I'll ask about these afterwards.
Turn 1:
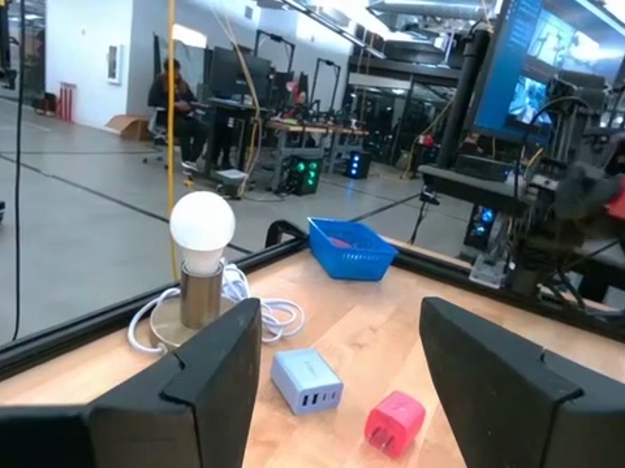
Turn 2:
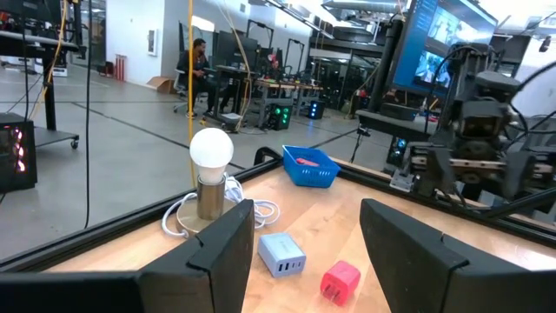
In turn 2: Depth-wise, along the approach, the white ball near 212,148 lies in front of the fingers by 26 cm.
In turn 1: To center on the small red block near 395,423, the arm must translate right.
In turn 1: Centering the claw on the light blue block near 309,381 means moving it 0 cm left and 18 cm down.
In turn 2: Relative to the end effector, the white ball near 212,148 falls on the left.
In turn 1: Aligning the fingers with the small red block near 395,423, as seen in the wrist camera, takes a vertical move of 19 cm down.
